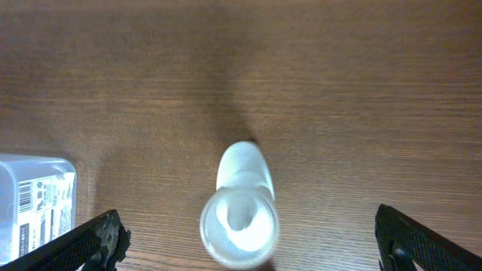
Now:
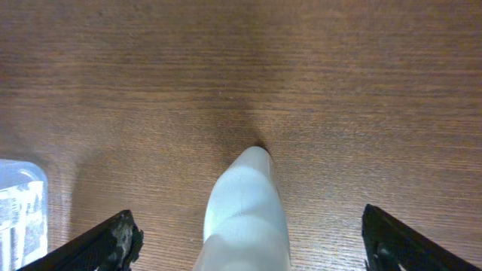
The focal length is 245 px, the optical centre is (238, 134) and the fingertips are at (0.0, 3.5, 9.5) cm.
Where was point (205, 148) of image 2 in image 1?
[209, 144]
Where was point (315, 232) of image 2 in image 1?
[297, 210]
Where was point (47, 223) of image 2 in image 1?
[74, 210]
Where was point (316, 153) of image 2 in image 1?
[296, 146]
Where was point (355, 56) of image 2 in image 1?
[323, 72]
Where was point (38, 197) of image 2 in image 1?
[70, 187]
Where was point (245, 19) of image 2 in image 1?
[240, 44]
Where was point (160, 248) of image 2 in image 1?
[171, 229]
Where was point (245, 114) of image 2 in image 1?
[240, 116]
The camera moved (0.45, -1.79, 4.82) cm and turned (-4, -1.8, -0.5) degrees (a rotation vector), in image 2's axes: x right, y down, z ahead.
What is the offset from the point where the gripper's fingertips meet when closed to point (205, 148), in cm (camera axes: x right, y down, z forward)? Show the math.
Same point in image 1: (209, 144)
Lens distortion: small
Without the rotation = (209, 144) rotated by (4, 1.8, 0.5) degrees = (217, 127)
Parallax in y = 127 − 148 = -21 px
Pixels from centre = 127 − 134 = -7 px
Depth = (focal length × move down − pixels from centre × move ahead) / parallax = (245 × (-1.79) − (-7) × 4.82) / (-21) = (-438.55 − (-33.74)) / (-21) = -404.81 / (-21) = 19.3 cm
Right of the camera = (x − centre x) × depth / focal length = (205 − 238) × 19.3 / 245 = -2.6 cm
Down from the camera = (y − centre y) × depth / focal length = (148 − 134) × 19.3 / 245 = 1.1 cm
From the fingertips = (right, down, depth) − fingertips = (-2.6, 1.1, 19.3) − (0.0, 3.5, 9.5) = (-2.6, -2.4, 9.8) cm
Would closing now pinch that exact spot? no
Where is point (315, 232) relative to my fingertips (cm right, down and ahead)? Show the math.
Same point in image 1: (297, 210)
Lens distortion: small
Without the rotation = (297, 210) rotated by (4, 1.8, 0.5) degrees = (303, 193)
Parallax in y = 193 − 232 = -39 px
Pixels from centre = 193 − 134 = 59 px
Depth = (focal length × move down − pixels from centre × move ahead) / parallax = (245 × (-1.79) − 59 × 4.82) / (-39) = (-438.55 − 284.38) / (-39) = -722.93 / (-39) = 18.5 cm
Right of the camera = (x − centre x) × depth / focal length = (315 − 238) × 18.5 / 245 = 5.8 cm
Down from the camera = (y − centre y) × depth / focal length = (232 − 134) × 18.5 / 245 = 7.4 cm
From the fingertips = (right, down, depth) − fingertips = (5.8, 7.4, 18.5) − (0.0, 3.5, 9.5) = (5.8, 3.9, 9.0) cm
Would closing now pinch that exact spot? no
